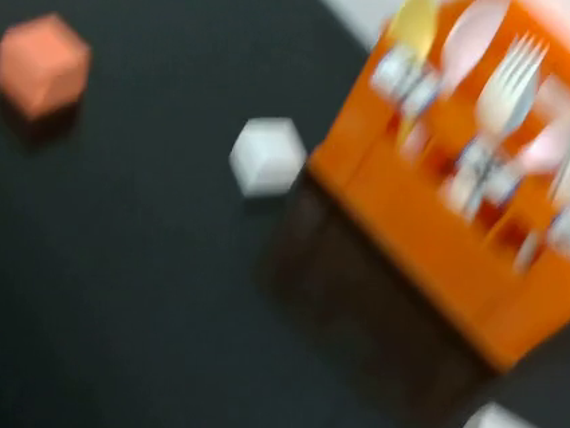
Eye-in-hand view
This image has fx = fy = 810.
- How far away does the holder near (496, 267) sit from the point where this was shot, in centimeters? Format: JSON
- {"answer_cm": 48.8}
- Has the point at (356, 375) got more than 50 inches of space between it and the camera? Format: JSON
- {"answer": false}
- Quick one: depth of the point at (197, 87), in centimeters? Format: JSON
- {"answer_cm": 57.9}
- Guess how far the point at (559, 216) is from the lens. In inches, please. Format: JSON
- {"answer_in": 17.0}
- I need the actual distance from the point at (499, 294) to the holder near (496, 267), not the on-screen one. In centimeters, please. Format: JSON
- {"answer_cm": 1.9}
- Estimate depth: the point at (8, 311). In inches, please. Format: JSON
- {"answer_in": 17.0}
